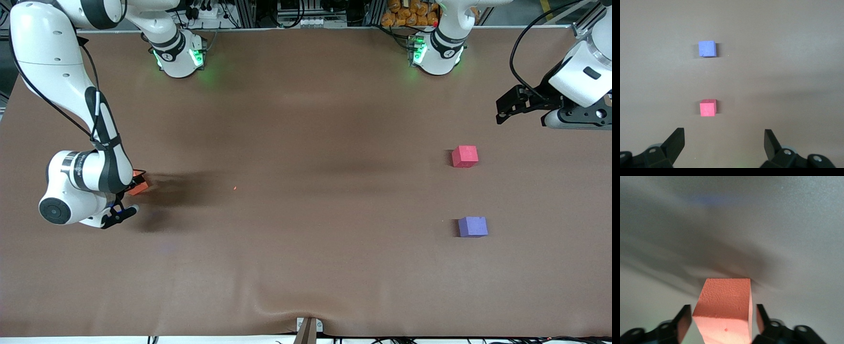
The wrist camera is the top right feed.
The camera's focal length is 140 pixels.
(1) How big is the sideways gap from the hand to the pinkish-red cube at (708, 107), and which way? Tell me briefly.
Solution: Around 3.8 in to the left.
(2) Sideways adjustment for the purple-blue cube at (706, 48)? Tell me briefly.
Solution: Maybe 3.7 in to the left.
(3) how far forward along the gripper's axis is the purple-blue cube at (706, 48) relative to the finger tips
Tell me briefly.
Solution: 15.2 in.
(4) To aim the TCP right at the purple-blue cube at (706, 48), is that up or down in the image? Answer in a sentence.
Solution: I'd say up.
